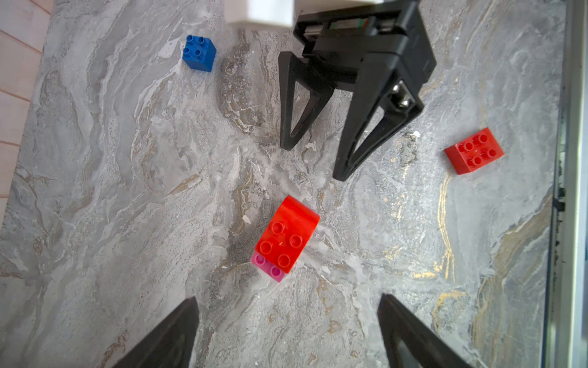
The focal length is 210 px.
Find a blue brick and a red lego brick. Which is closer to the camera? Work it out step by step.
Blue brick: pixel (199, 51), depth: about 26.5 cm
Red lego brick: pixel (478, 150), depth: about 21.6 cm
Depths: 21.6 < 26.5
Answer: red lego brick
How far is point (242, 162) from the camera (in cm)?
26.8
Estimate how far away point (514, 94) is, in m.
0.232
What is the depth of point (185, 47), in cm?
26.6
